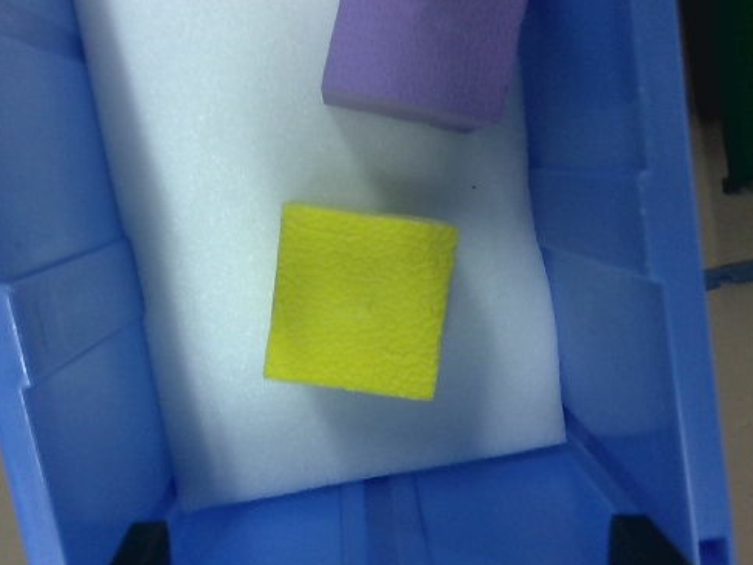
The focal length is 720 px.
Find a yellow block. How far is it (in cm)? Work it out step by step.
Location: (363, 280)
Edges: (347, 389), (372, 214)
Size in the image = sqrt((372 - 347)**2 + (389 - 214)**2) = 177 px
Physical size ~ 6.0 cm
Depth = focal length * physical size / size in the image = 720 * 6.0 / 177 = 24.4 cm
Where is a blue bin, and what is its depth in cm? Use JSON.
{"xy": [476, 554], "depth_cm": 25.7}
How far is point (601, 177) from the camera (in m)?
0.22
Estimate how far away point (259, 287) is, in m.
0.31
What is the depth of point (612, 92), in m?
0.21
